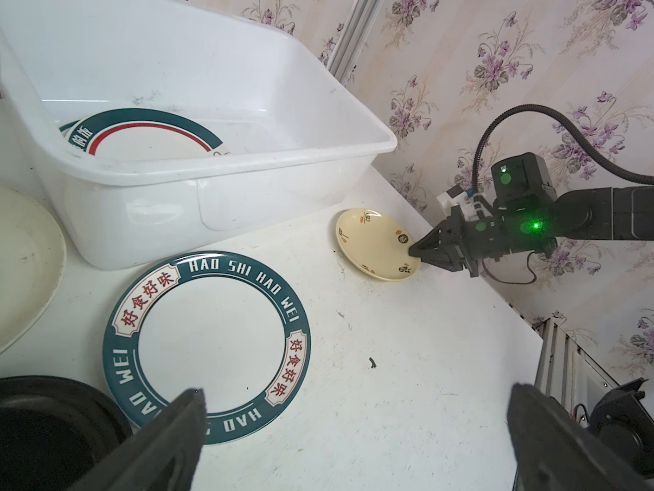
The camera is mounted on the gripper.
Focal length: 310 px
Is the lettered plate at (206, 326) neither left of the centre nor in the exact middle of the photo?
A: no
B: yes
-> A: no
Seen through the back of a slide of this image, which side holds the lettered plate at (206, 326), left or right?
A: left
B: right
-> B: right
